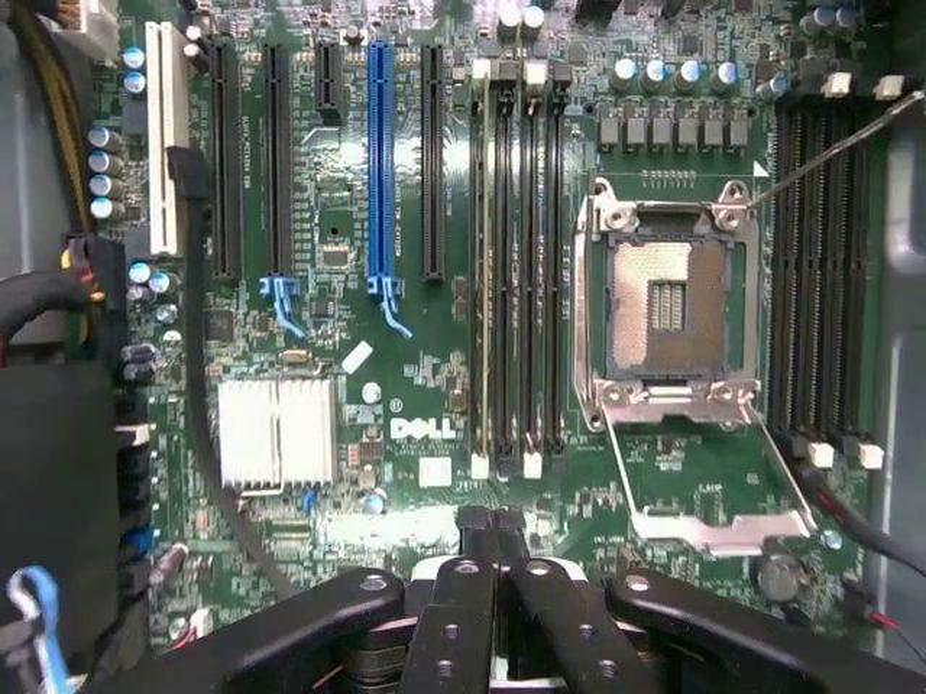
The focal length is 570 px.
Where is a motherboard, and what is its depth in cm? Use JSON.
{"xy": [502, 285], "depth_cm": 22.9}
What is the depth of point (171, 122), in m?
0.211
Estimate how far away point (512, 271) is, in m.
0.229
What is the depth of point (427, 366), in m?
0.233
